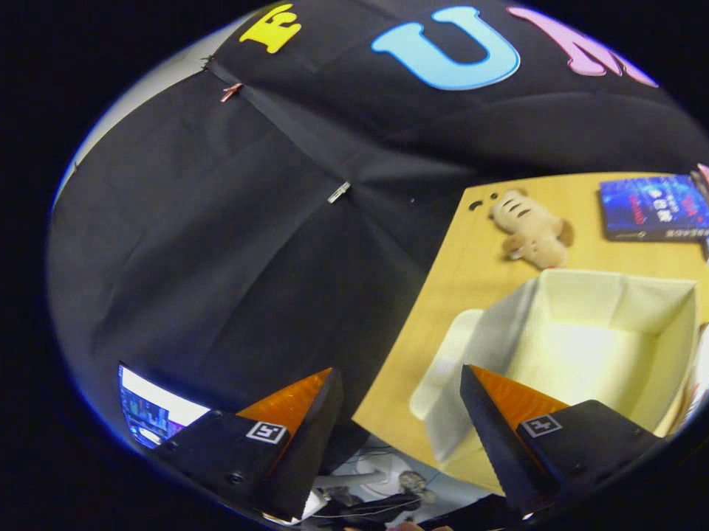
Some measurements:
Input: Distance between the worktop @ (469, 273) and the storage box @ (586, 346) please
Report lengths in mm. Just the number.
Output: 329
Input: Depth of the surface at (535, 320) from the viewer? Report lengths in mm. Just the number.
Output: 195
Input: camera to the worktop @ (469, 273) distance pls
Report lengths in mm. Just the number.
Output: 499
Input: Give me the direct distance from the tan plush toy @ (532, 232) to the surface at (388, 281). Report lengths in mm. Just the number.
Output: 660
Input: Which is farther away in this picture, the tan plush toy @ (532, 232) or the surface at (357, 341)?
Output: surface at (357, 341)
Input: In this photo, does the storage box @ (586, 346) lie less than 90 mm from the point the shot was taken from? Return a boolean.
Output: False
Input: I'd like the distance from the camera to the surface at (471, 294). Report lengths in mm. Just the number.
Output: 452
